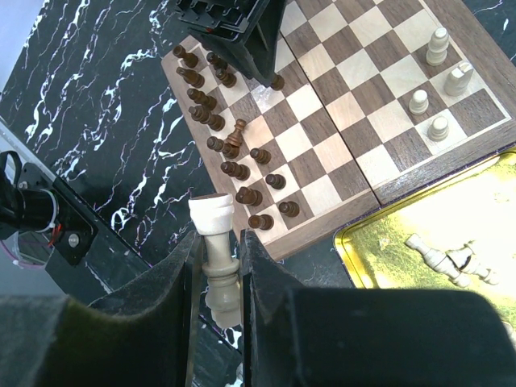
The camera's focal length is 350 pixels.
With 8 centimeters more along my pointing direction, would I still be short of the gold tray near (461, 202)?
=> Yep.
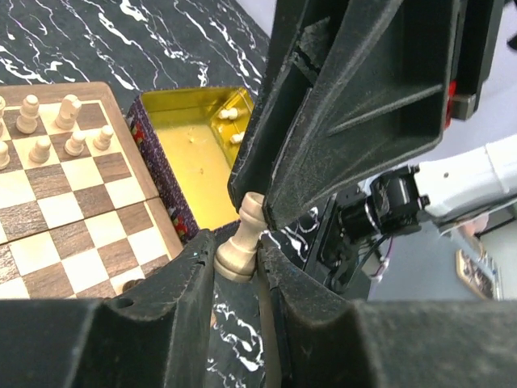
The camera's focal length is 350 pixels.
With 5.1 centimeters more along my pointing direction, would I still be short of the board near (26, 230)?
=> Yep.
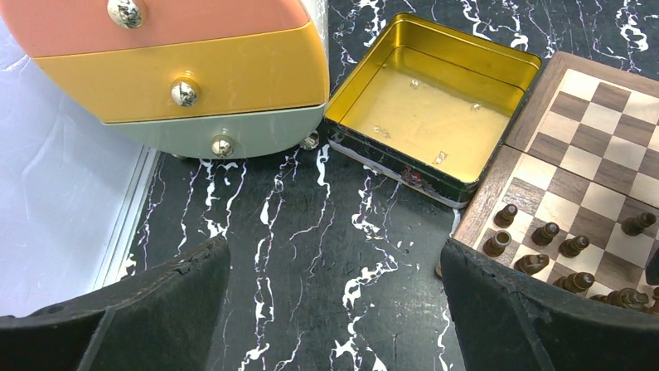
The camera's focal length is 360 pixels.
With 8 centimeters more along my pointing direction, would I still be short of the drawer box near (178, 83)?
=> Yep.
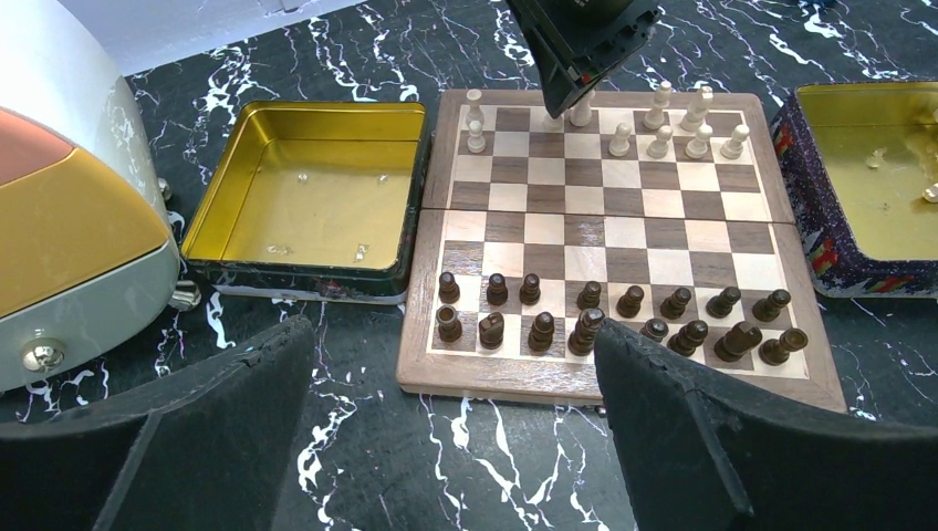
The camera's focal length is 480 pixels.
With 40 centimeters more along my pointing direction, would I still be short of the board near (621, 232)?
=> Nope.
